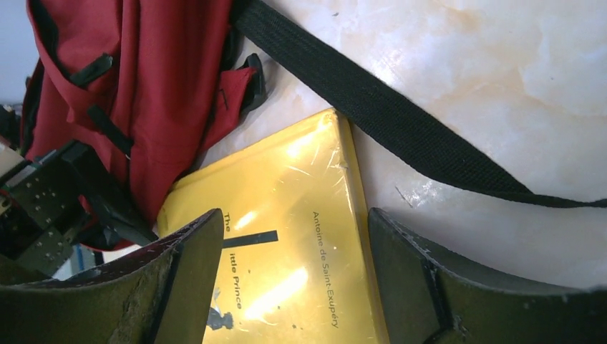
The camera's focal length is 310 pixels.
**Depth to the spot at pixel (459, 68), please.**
126 mm

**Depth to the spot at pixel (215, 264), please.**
133 mm

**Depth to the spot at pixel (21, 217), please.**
228 mm

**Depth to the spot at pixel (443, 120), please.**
130 mm

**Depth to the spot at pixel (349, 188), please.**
149 mm

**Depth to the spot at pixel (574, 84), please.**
102 mm

